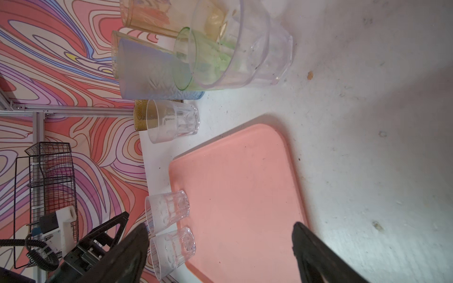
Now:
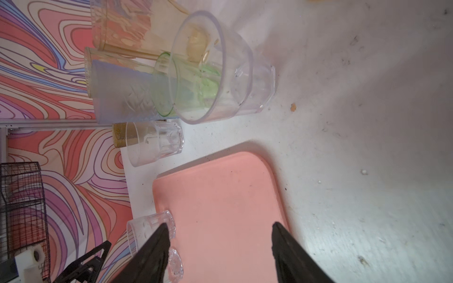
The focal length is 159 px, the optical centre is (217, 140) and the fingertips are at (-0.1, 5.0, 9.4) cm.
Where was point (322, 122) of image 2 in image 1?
[339, 87]
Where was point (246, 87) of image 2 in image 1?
[261, 51]
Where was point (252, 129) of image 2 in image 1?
[267, 102]
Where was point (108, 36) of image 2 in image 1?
[134, 12]
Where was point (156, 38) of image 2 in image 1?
[177, 13]
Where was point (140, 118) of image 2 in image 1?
[160, 95]
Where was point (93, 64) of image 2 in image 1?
[119, 43]
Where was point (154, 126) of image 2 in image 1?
[172, 106]
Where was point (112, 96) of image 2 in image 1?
[136, 75]
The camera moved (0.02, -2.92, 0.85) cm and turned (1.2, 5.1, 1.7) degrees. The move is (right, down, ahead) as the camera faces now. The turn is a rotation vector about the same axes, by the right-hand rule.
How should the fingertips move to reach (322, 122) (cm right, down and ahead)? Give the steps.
Same point in image 1: (339, 87)
Lens distortion: small
Without the rotation = (339, 87) rotated by (-1.2, -5.1, -1.7) degrees = (316, 91)
Shift in y = 91 - 122 = -31 px
Pixels from centre = 91 - 140 = -49 px
Depth = (focal length · move down - pixels from centre · move ahead) / shift = (159 · (-2.92) - (-49) · 0.85) / (-31) = (-464.28 - (-41.65)) / (-31) = -422.63 / (-31) = 13.6 cm
Right of the camera = (x - centre x) · depth / focal length = (322 - 217) · 13.6 / 159 = 9.0 cm
Down from the camera = (y - centre y) · depth / focal length = (122 - 140) · 13.6 / 159 = -1.5 cm
Offset = (right, down, depth) - fingertips = (9.0, -1.5, 13.6) - (-0.1, 5.0, 9.4) = (9.1, -6.5, 4.2) cm
Between the fingers? no
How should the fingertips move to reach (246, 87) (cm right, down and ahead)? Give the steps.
Same point in image 1: (261, 51)
Lens distortion: small
Without the rotation = (261, 51) rotated by (-1.2, -5.1, -1.7) degrees = (243, 56)
Shift in y = 56 - 87 = -31 px
Pixels from centre = 56 - 140 = -84 px
Depth = (focal length · move down - pixels from centre · move ahead) / shift = (159 · (-2.92) - (-84) · 0.85) / (-31) = (-464.28 - (-71.4)) / (-31) = -392.88 / (-31) = 12.7 cm
Right of the camera ≈ 2.3 cm
Down from the camera ≈ -4.0 cm
Offset = (right, down, depth) - fingertips = (2.3, -4.0, 12.7) - (-0.1, 5.0, 9.4) = (2.4, -9.0, 3.3) cm
Between the fingers? no
